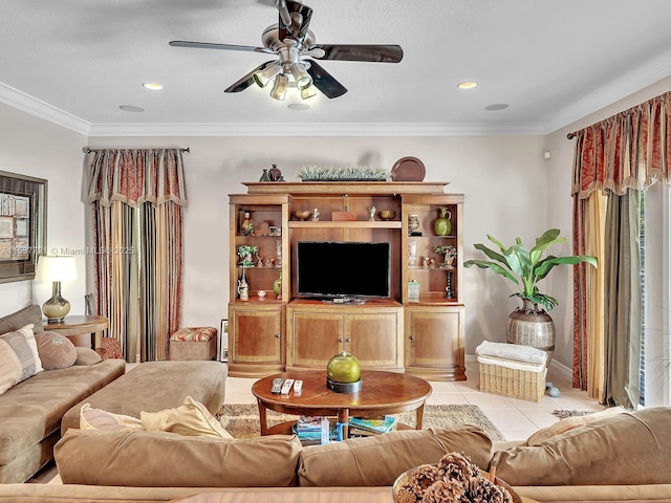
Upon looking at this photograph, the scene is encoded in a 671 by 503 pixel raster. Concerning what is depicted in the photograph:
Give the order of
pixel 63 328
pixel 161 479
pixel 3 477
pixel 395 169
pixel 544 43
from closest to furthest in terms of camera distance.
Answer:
pixel 161 479, pixel 3 477, pixel 544 43, pixel 63 328, pixel 395 169

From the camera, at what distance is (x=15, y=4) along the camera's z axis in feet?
8.05

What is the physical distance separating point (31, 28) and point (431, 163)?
387 centimetres

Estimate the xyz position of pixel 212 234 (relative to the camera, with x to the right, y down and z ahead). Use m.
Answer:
(-1.47, -0.21, 5.22)

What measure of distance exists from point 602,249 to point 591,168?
2.44 feet

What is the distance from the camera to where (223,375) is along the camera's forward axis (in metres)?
3.51

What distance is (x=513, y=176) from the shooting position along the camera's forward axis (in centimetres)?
508

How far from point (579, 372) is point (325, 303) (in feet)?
8.63

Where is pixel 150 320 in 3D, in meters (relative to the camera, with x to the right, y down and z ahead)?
(-2.17, 0.81, 5.12)

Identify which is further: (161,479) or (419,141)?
(419,141)

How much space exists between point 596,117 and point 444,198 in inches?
61.5

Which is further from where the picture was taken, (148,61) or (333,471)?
(148,61)

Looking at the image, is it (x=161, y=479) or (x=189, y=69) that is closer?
(x=161, y=479)

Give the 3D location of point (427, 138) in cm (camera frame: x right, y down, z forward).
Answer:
(107, -132, 511)

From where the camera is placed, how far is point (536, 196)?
507 cm

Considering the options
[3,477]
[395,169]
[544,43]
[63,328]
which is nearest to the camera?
[3,477]

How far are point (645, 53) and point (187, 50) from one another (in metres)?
3.23

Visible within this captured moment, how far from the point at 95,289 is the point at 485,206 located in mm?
4689

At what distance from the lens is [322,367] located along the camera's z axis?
4.60m

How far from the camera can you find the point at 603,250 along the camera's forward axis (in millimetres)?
3914

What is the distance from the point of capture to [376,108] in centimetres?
442

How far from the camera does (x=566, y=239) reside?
14.4 feet

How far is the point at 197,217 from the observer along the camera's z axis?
521 centimetres
